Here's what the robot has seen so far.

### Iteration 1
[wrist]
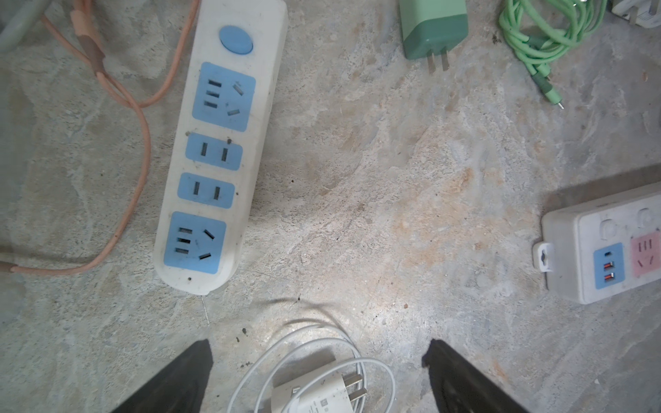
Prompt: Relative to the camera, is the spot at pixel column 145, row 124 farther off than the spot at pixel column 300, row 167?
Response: nope

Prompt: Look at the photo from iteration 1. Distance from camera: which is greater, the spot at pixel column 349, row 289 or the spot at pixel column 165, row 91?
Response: the spot at pixel column 349, row 289

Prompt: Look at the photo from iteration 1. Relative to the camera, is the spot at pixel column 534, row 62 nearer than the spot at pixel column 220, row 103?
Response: nope


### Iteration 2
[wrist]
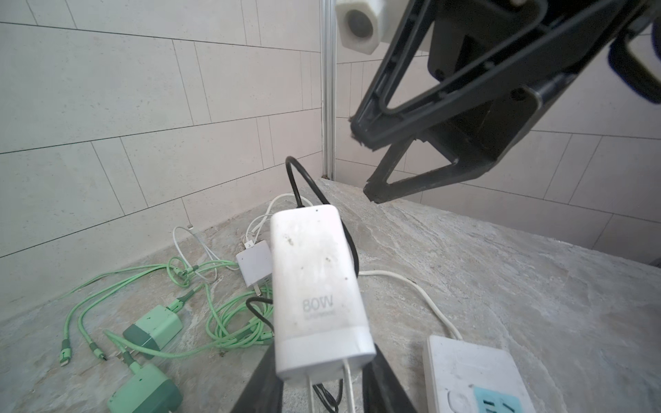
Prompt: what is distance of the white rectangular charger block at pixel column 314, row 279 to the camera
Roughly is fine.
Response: 0.08 m

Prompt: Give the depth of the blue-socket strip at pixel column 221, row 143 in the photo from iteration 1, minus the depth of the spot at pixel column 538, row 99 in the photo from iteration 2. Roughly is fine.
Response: 0.05 m


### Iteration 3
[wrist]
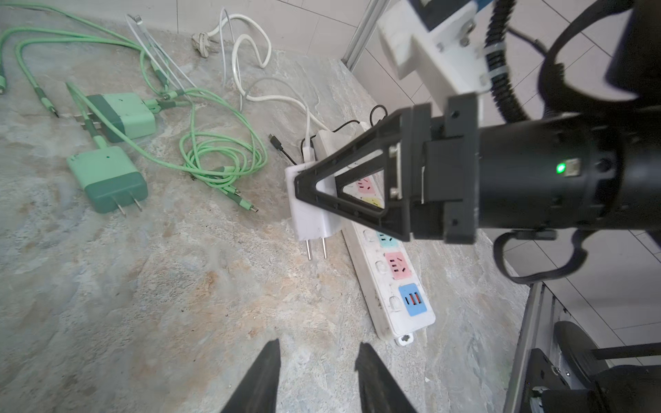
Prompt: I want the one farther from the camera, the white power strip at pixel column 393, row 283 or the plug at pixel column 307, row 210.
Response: the white power strip

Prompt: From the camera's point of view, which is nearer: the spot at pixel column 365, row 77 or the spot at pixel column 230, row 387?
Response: the spot at pixel column 230, row 387


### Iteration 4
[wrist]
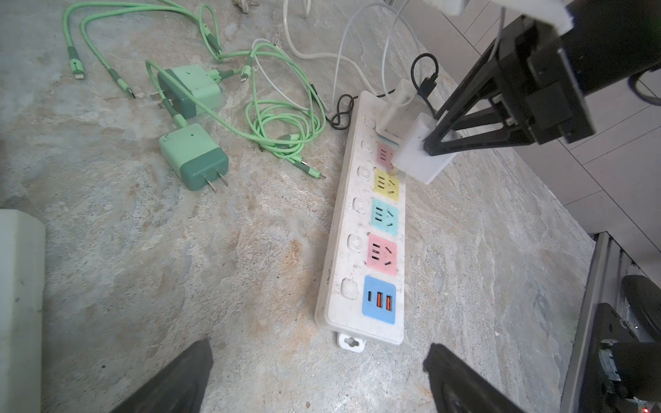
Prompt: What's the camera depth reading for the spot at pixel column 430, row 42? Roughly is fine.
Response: 0.59 m

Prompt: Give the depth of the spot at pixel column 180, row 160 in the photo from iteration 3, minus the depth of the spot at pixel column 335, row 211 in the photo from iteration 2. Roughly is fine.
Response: 0.17 m

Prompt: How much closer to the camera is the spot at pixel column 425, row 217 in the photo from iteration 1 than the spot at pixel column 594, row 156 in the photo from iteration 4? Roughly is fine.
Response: 0.26 m


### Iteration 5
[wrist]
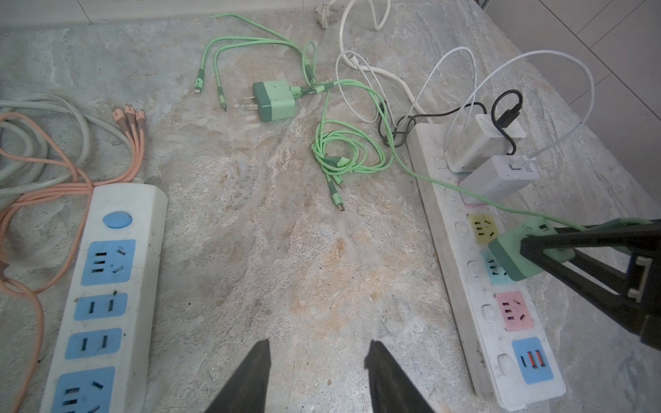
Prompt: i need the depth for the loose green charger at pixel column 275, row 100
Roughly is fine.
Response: 0.29 m


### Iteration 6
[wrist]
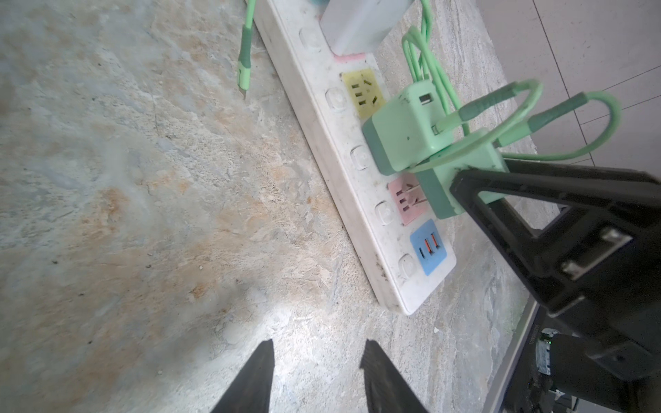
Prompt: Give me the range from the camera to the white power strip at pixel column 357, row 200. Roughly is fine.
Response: 0.16 m

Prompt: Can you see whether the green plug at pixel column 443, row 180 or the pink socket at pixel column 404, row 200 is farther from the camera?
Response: the pink socket

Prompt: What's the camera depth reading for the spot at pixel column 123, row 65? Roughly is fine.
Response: 0.13 m

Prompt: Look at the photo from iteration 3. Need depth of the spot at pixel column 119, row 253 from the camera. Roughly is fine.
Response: 0.20 m

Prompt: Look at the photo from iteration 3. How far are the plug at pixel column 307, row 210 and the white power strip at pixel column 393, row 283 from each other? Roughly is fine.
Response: 0.17 m

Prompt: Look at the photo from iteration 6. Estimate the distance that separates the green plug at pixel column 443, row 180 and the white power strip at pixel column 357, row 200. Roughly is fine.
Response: 0.06 m

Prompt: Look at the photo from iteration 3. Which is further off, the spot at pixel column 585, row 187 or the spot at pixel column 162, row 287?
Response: the spot at pixel column 162, row 287

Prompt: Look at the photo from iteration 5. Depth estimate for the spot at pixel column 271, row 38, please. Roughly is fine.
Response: 0.37 m

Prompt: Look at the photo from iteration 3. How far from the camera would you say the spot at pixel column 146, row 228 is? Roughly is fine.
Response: 0.22 m

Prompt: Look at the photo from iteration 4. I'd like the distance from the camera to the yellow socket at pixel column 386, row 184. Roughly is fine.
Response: 0.28 m

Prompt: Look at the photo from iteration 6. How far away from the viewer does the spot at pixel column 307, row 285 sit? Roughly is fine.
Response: 0.17 m

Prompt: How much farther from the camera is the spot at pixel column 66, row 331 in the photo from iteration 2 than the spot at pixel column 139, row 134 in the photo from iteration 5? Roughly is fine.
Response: 0.04 m

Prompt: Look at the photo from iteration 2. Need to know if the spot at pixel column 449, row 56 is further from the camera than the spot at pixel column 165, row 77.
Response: nope

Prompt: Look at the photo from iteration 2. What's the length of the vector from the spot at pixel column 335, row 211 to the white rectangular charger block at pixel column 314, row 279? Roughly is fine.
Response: 0.03 m

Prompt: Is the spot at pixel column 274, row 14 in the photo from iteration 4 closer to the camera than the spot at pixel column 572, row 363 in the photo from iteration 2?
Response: nope

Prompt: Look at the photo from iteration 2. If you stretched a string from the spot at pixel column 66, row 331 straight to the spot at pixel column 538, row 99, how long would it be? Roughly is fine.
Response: 0.50 m

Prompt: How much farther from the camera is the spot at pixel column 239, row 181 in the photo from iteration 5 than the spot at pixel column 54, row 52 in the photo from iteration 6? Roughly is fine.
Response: 0.15 m

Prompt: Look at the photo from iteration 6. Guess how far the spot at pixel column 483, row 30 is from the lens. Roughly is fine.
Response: 0.38 m

